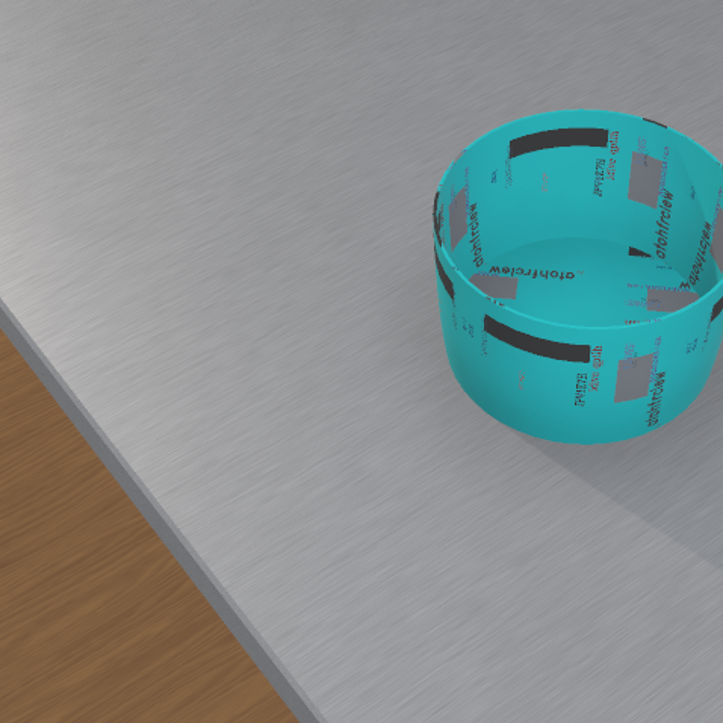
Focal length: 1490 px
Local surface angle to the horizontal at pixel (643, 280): 0°
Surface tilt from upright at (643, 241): 6°
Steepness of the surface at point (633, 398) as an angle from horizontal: 87°
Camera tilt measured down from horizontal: 50°
